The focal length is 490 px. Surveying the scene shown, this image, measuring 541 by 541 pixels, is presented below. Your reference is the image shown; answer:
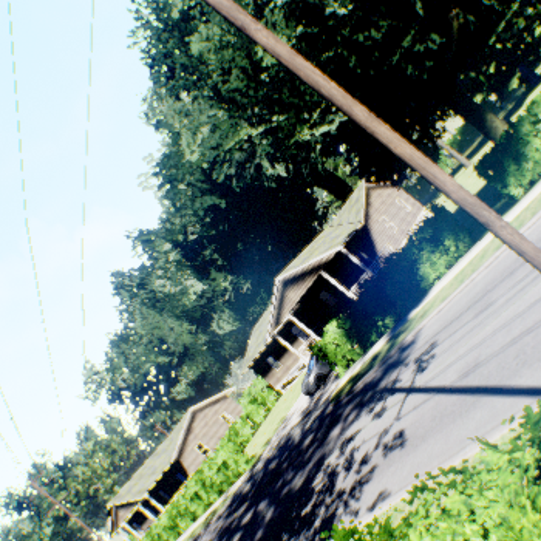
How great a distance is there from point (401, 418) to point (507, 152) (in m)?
10.6

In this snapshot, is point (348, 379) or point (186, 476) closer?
point (348, 379)

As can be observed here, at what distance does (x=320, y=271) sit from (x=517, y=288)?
23.5 metres

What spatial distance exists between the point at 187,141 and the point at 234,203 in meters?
8.18

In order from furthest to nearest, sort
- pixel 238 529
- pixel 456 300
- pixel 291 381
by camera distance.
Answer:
pixel 291 381 > pixel 238 529 > pixel 456 300

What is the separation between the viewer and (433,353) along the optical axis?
1367 centimetres

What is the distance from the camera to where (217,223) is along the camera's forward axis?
58703 millimetres

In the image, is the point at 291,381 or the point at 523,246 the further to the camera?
the point at 291,381

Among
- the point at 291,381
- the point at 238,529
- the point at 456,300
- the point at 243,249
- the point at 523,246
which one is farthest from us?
the point at 243,249

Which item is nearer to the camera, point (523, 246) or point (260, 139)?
point (523, 246)

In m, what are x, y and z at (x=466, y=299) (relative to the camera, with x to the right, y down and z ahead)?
(6.06, 0.90, 14.70)

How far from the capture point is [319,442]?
61.1 ft

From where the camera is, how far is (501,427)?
755 centimetres

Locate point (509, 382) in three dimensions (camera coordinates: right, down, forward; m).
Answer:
(4.26, 2.00, 8.36)

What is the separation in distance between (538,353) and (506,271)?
543 centimetres

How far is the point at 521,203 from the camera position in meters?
16.6

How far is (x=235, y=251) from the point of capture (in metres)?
59.3

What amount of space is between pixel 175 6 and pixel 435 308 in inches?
2053

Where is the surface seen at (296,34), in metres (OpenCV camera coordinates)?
(0.81, -6.89, 14.71)

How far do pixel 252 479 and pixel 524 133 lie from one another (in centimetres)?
2140

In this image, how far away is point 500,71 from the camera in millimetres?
41601

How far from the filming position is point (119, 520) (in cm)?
5257

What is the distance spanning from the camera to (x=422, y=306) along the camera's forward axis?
62.3ft
